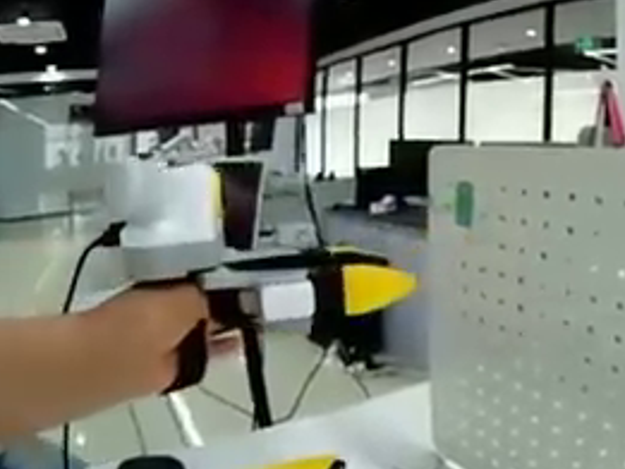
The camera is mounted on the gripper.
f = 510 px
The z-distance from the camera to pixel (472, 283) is 46.6 cm.
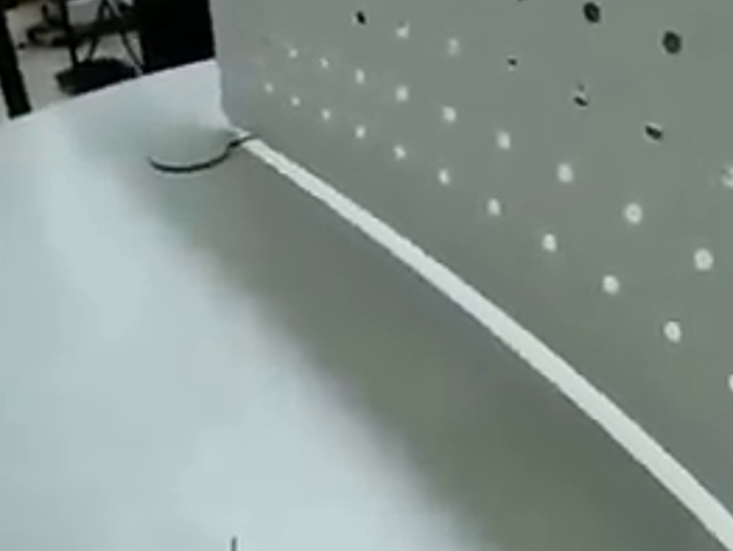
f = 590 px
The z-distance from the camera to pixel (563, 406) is 20.0 cm.
